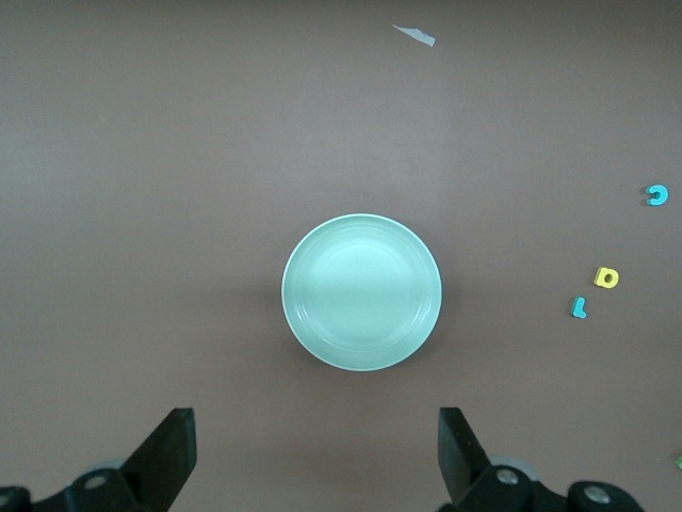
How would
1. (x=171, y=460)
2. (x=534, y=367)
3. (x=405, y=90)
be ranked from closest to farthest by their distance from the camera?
(x=171, y=460) < (x=405, y=90) < (x=534, y=367)

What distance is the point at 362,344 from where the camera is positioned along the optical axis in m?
0.535

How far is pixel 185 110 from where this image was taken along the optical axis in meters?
0.518

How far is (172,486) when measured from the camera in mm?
130

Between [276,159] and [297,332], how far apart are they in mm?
219

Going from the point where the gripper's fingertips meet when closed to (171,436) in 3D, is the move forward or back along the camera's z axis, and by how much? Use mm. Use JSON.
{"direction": "back", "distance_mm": 35}

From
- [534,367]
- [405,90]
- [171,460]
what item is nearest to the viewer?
[171,460]

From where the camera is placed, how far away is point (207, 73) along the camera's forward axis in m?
0.512

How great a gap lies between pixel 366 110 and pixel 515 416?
442 mm

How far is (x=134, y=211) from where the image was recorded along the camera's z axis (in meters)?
0.537

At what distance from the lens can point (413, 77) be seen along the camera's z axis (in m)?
0.502

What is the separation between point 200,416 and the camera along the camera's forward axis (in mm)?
566

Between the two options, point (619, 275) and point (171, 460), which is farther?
point (619, 275)

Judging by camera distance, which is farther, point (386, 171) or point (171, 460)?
point (386, 171)

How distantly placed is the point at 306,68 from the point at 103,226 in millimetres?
333

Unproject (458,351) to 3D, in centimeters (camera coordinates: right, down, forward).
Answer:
(15.0, 11.9, 53.9)

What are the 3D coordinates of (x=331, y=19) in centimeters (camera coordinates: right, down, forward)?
(-1.5, -29.3, 49.8)

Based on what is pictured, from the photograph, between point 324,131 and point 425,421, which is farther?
point 425,421

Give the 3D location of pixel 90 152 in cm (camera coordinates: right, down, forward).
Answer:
(-32.9, -14.1, 53.0)

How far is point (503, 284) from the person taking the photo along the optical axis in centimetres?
52.6

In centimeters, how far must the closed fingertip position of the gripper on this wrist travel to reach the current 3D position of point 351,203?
38.4

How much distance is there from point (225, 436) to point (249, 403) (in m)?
0.061

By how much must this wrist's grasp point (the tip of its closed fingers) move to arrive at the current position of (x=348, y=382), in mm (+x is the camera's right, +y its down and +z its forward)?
(17, 100, 386)

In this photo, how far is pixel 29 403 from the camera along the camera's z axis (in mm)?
575

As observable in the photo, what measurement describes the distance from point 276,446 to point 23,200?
47.2cm

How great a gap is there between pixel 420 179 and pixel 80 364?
522mm

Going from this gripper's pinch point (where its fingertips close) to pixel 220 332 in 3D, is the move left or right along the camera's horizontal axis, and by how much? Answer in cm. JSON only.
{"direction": "left", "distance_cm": 15.6}
